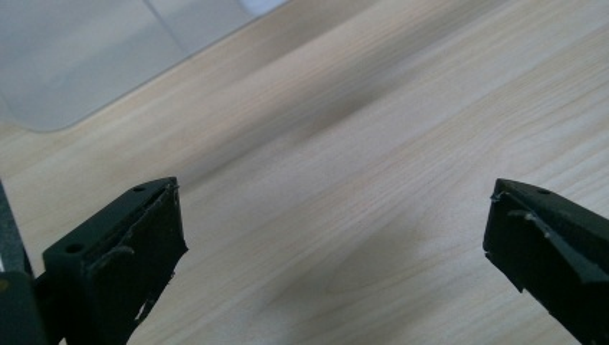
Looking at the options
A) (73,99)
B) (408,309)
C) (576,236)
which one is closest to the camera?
(576,236)

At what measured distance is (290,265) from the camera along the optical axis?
13.8 centimetres

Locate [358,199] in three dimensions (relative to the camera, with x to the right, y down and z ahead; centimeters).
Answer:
(2.4, 1.2, 14.1)

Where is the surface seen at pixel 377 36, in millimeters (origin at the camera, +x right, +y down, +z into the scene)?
(36, -68, 155)

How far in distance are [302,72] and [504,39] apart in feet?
0.33

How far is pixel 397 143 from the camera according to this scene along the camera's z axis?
0.14 m

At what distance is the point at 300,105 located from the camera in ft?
0.49

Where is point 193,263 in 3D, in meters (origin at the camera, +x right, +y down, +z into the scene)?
(-0.050, 0.041, 0.141)

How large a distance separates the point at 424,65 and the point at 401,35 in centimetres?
1.9

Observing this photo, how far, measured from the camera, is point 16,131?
0.516 feet

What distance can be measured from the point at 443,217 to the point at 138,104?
0.15m

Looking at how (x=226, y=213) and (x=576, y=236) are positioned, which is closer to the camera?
(x=576, y=236)

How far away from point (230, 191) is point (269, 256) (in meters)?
0.04

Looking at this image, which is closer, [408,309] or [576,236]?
[576,236]

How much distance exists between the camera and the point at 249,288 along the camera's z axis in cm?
13.7

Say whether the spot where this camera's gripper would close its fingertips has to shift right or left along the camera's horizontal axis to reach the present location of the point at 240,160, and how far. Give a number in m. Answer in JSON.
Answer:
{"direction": "left", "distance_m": 0.040}

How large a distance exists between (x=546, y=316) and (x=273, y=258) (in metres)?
0.12

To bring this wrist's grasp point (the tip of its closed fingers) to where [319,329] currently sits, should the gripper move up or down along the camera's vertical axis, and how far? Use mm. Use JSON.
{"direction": "down", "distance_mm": 59}

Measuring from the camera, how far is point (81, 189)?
15.0cm

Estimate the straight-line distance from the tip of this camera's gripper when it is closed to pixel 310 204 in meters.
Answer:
0.03

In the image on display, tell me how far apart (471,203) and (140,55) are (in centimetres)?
17.8

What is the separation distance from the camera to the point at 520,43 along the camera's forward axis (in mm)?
150

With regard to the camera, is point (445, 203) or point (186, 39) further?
point (186, 39)

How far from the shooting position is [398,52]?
15.3cm

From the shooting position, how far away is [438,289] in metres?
0.13

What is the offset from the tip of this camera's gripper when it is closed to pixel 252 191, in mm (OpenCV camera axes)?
(-34, 1, 31)

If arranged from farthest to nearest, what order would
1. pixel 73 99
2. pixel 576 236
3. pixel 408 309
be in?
pixel 73 99
pixel 408 309
pixel 576 236
